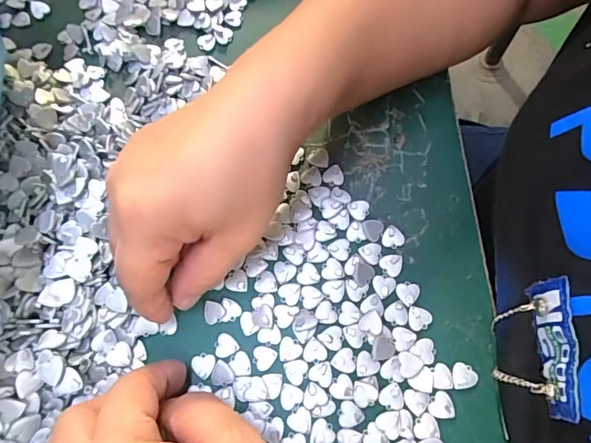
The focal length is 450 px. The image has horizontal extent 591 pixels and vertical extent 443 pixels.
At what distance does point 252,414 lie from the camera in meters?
0.22

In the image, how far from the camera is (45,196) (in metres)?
0.26

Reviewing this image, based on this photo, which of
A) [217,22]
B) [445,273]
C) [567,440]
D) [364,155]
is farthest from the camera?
[217,22]

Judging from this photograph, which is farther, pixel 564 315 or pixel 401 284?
pixel 401 284

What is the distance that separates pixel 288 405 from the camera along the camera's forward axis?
0.728ft

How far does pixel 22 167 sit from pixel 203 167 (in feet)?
0.49

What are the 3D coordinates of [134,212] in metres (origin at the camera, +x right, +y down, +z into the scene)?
(-0.062, -0.003, 0.172)

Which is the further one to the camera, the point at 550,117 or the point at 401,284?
the point at 401,284

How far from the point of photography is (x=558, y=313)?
0.571 feet

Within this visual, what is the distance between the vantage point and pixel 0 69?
0.27m

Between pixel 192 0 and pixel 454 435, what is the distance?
0.30m

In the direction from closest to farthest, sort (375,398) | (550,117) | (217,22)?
(550,117), (375,398), (217,22)

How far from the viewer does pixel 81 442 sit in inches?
6.80

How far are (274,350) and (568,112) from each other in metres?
0.17

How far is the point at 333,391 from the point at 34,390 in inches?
5.63

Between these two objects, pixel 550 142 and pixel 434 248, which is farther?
pixel 434 248

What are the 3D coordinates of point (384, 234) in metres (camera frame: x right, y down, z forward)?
(0.049, 0.007, 0.248)

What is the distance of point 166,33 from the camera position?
300 millimetres

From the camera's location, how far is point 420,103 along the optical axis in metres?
0.28

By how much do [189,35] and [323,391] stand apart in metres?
0.24

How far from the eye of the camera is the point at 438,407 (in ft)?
0.71

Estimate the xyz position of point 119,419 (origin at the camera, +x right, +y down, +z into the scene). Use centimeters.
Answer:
(-6.4, 7.2, 16.3)

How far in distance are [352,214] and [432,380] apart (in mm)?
95
